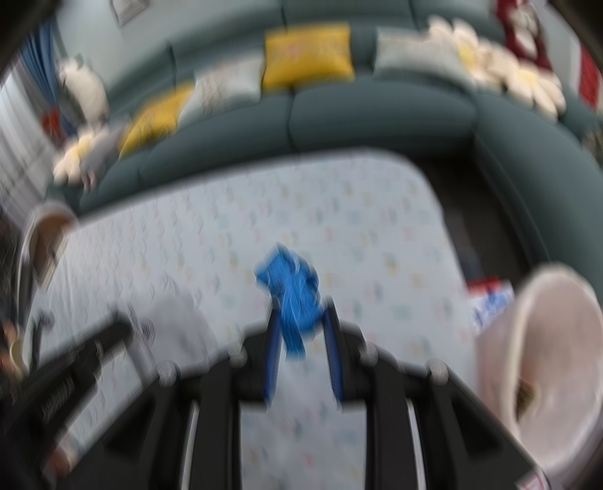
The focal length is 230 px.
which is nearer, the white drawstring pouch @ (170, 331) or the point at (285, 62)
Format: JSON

{"estimate": "white drawstring pouch @ (170, 331)"}

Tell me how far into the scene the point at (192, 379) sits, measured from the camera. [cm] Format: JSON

{"estimate_cm": 6.8}

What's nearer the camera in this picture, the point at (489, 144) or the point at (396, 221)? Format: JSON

{"estimate": "point at (396, 221)"}

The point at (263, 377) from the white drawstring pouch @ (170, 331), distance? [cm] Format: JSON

{"estimate_cm": 12.0}

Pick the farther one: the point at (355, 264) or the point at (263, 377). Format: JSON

{"estimate": "point at (355, 264)"}

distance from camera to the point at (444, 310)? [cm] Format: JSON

{"estimate_cm": 20.3}

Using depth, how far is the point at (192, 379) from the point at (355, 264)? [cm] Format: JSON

{"estimate_cm": 21.4}

